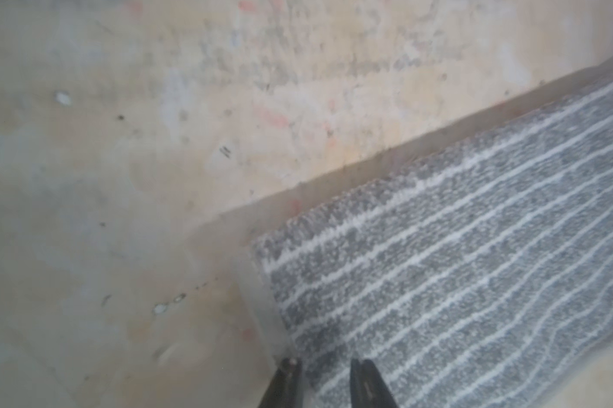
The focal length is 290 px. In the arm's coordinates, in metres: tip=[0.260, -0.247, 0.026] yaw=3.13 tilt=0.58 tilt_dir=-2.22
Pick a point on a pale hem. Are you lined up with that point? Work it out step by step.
Pale hem: pixel (266, 322)
Going straight down, the gripper lands at: (307, 349)
Error right in the image ~ -0.014 m
Error up in the image ~ 0.010 m
Image right, in the arm's axes = (cos(yaw), sin(yaw)) = (cos(3.13), sin(3.13)) = (-1.000, 0.012)
Image up, in the arm's axes = (-sin(yaw), cos(yaw)) = (-0.012, -1.000)
Move = error right * image right + error up * image up = -0.014 * (-1.000, 0.012) + 0.010 * (-0.012, -1.000) = (0.014, -0.010) m
Target = tip + move = (0.260, -0.247) + (0.014, -0.010) = (0.274, -0.257) m
Length of the move = sqrt(0.014**2 + (-0.010)**2) = 0.017 m
Lined up (within 0.02 m)? 0.017 < 0.02, so yes
